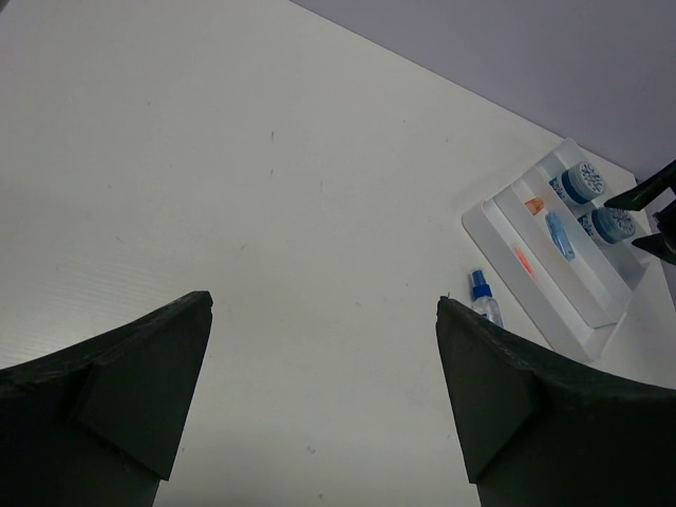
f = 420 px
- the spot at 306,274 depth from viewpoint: 46 centimetres
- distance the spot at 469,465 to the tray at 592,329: 63 centimetres
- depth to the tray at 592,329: 63 centimetres
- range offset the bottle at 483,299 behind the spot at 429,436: 8 centimetres
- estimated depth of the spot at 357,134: 57 centimetres
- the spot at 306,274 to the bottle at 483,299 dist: 24 centimetres
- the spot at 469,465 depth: 11 centimetres
